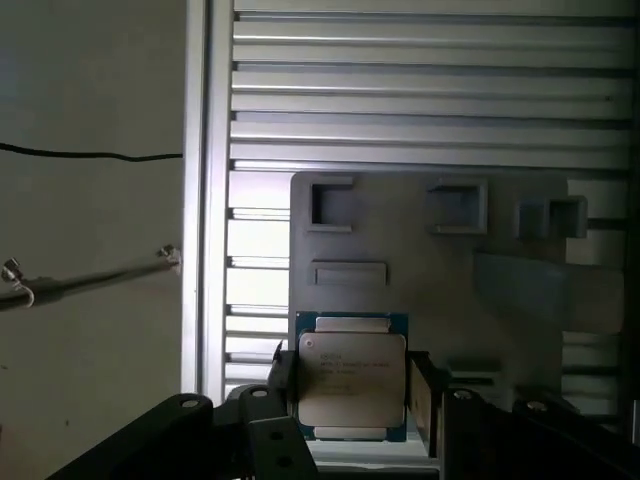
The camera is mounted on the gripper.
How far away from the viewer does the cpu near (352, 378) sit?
15.6 cm
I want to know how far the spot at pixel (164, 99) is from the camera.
115.1 cm
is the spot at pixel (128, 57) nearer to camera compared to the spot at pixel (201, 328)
No
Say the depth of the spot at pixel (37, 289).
42.6 cm
